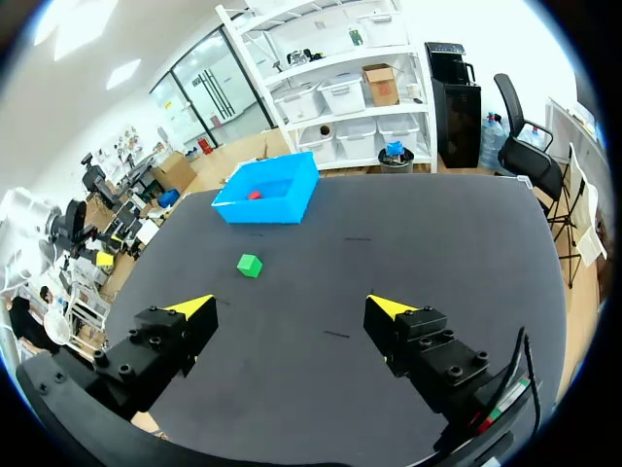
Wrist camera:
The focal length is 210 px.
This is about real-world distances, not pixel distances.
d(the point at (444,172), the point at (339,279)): 61.5 inches
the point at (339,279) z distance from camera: 11.8 inches
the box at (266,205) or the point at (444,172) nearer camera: the box at (266,205)
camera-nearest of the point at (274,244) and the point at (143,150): the point at (274,244)
